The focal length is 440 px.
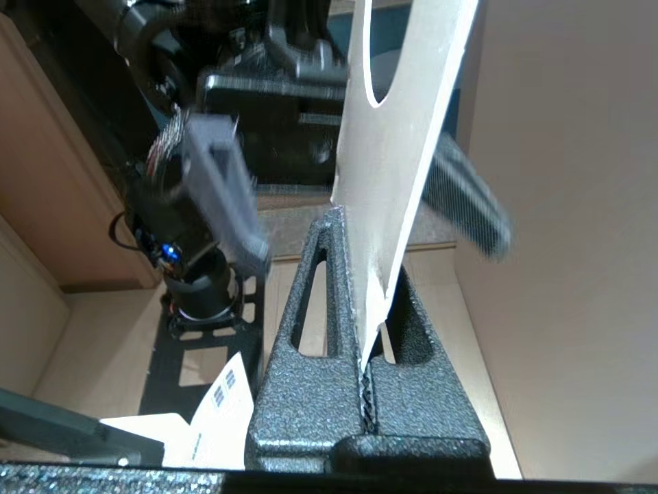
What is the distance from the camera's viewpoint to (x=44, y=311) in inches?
51.93

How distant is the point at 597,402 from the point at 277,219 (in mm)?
1066

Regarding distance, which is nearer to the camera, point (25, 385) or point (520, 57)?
point (520, 57)

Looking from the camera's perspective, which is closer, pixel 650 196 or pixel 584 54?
pixel 650 196

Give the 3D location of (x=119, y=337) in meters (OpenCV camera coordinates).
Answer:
(-0.657, 0.285, 1.331)

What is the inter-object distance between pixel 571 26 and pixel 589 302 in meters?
0.34

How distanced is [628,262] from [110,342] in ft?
4.39

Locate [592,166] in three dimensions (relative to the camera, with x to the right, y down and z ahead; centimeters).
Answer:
(30.7, -9.4, 53.3)

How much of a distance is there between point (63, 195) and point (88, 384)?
1.817 feet

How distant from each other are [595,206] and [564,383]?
0.29 meters

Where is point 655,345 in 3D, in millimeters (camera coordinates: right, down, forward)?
(331, 100, 464)

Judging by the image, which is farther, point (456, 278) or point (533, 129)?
point (456, 278)

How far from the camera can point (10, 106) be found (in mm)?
1048

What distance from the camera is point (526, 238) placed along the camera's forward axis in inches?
29.34

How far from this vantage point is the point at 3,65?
96.0 cm

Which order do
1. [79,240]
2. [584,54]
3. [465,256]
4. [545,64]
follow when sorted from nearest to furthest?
[584,54], [545,64], [465,256], [79,240]

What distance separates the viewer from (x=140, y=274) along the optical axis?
4.731 ft

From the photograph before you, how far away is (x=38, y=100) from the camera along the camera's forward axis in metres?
1.03

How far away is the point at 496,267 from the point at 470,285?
210 millimetres

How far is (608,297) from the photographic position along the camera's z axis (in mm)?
534

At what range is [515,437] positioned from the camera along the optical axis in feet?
2.99

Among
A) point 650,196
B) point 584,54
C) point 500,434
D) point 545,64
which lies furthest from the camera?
point 500,434

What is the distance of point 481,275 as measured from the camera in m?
1.02
